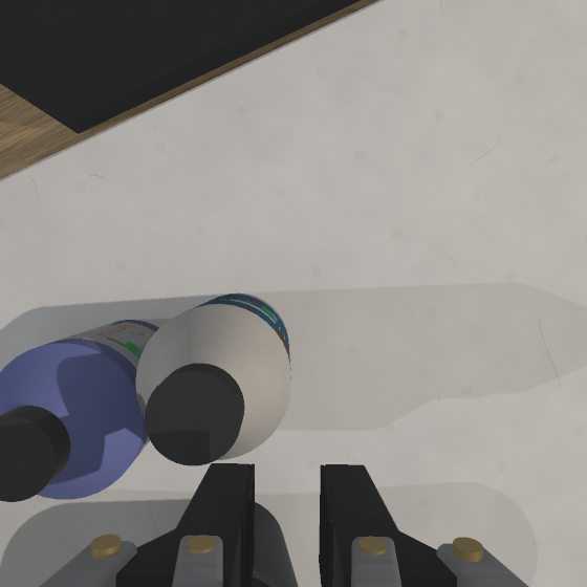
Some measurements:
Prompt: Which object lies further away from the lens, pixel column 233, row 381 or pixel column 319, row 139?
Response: Pixel column 319, row 139.

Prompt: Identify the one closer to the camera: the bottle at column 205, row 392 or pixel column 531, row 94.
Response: The bottle at column 205, row 392.

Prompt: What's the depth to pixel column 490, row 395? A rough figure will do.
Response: 32 cm.

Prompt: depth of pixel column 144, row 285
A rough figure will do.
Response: 31 cm.

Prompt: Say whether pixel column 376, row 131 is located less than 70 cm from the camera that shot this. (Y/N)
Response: Y.

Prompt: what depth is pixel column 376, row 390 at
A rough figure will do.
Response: 32 cm.

